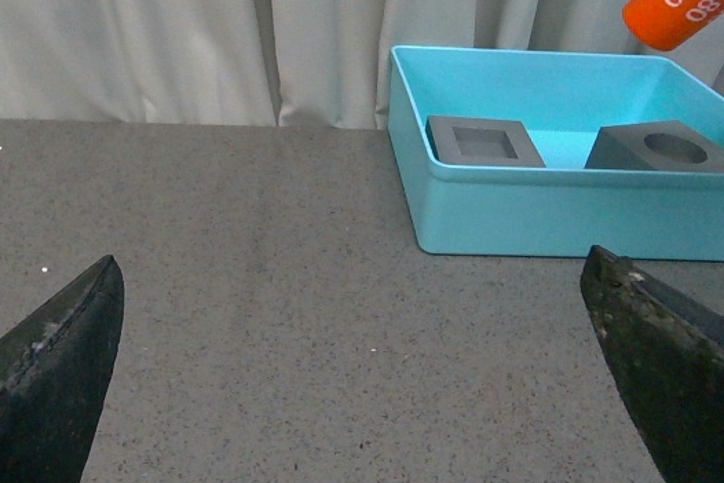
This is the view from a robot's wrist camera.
The box near 562,208 closer than 29 centimetres to the fingertips? Answer: no
